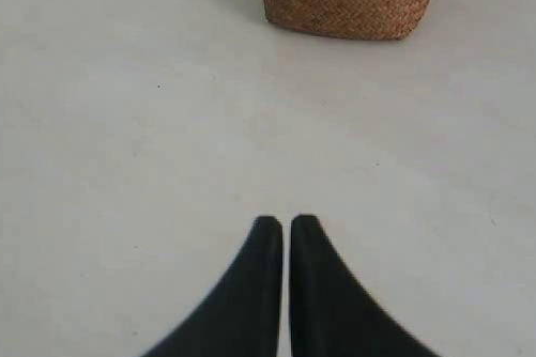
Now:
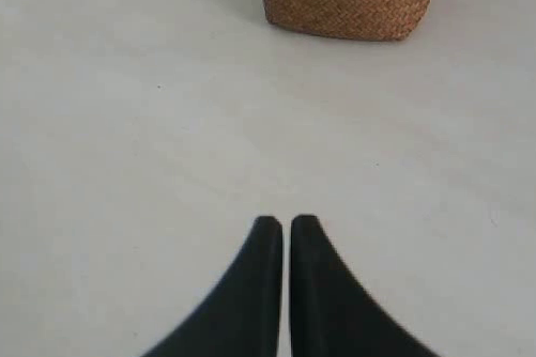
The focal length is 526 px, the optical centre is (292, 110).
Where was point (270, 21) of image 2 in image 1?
[269, 21]
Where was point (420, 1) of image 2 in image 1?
[420, 1]
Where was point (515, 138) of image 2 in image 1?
[514, 138]
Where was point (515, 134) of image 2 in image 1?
[514, 134]
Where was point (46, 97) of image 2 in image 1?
[45, 97]
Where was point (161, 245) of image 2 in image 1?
[159, 244]
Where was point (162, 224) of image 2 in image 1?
[161, 224]
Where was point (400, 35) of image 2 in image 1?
[400, 35]
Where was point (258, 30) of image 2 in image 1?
[257, 30]
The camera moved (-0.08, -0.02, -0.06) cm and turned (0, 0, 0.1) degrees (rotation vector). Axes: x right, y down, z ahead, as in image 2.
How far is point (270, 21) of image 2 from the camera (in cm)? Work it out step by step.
Same point in image 1: (269, 21)
Lens distortion: small
Corrected for the turn = (269, 21) rotated by (0, 0, -0.1) degrees = (269, 21)
Parallax in x = 269 − 270 = -1 px, too small to triangulate
Estimated depth ≈ 61.5 cm
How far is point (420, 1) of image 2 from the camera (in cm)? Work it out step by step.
Same point in image 1: (420, 1)
Lens distortion: small
Corrected for the turn = (420, 1) rotated by (0, 0, -0.1) degrees = (420, 1)
Parallax in x = 420 − 420 = 0 px, too small to triangulate
Estimated depth ≈ 55.9 cm
